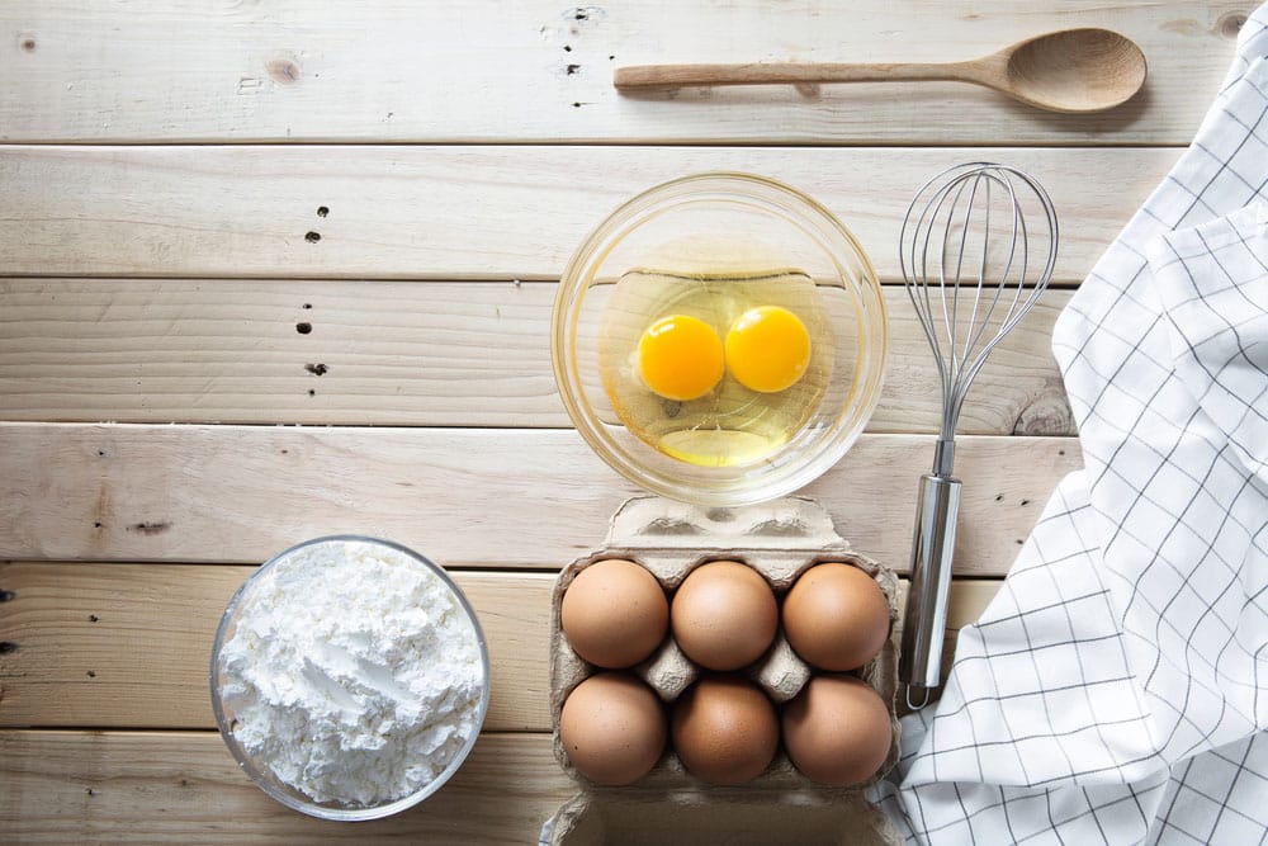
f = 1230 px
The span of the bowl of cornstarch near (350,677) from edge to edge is 11.5 cm.
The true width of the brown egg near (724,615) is 4.3 cm.
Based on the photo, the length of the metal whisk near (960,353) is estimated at 24.8 cm.
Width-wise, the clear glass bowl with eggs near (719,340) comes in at 14.6 cm.
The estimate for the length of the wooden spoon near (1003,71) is 23.8 cm.
